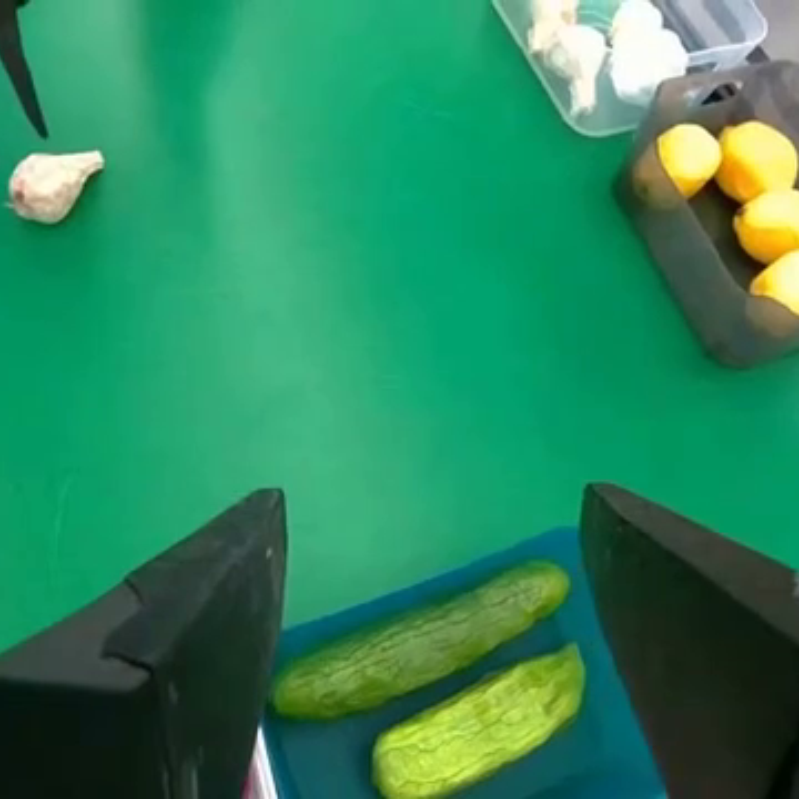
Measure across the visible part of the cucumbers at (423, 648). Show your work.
True size ≈ 3.7 cm
Edge pixels: (408, 612), (437, 682)
Apparent size = √((437 - 408)² + (682 - 612)²) = 76 px
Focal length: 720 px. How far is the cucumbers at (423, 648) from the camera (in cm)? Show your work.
Depth = focal length · true size / apparent size = 720 · 3.7 / 76 = 35.1 cm
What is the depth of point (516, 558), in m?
0.40
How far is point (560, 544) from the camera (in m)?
0.41
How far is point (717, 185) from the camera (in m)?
0.55
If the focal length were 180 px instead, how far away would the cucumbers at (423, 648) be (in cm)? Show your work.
Depth = focal length · true size / apparent size = 180 · 3.7 / 76 = 8.8 cm
